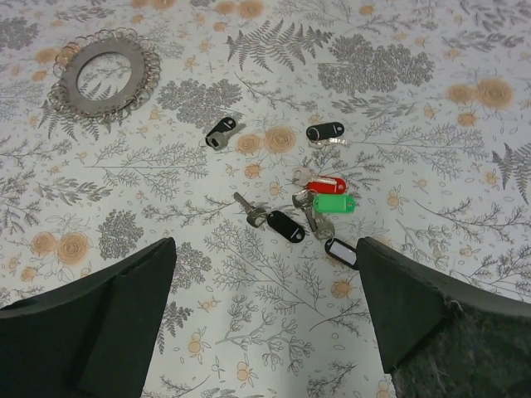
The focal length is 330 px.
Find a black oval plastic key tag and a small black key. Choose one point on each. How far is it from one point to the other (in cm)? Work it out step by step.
Black oval plastic key tag: pixel (279, 221), depth ≈ 37.5 cm
Small black key: pixel (328, 130), depth ≈ 41.0 cm
Difference in the image plane ≈ 13.0 cm
Depth difference = 41.0 - 37.5 = 3.5 cm
Straight-line distance = √(difference in the image plane² + depth difference²) = √(13.0² + 3.5²) = 13.5 cm
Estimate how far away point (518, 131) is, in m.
0.39
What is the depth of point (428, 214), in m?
0.37
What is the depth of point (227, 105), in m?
0.44
